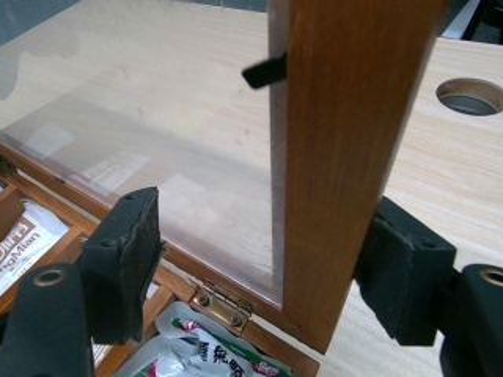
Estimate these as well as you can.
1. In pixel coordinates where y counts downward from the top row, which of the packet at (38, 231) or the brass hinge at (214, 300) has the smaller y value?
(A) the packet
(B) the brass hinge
A
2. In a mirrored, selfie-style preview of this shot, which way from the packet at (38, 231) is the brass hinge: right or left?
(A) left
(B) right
A
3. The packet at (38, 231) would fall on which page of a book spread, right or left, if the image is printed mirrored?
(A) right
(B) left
A
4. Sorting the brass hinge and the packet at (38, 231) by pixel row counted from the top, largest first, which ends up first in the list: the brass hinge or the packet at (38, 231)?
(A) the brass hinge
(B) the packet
A
